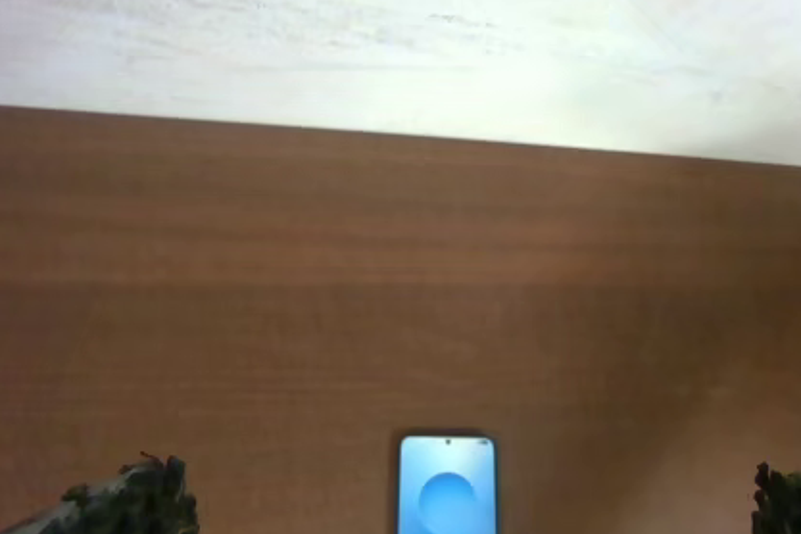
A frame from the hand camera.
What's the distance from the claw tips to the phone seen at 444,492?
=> Around 38.8 centimetres.
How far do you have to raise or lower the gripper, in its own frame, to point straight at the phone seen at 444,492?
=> 27.3 centimetres down.
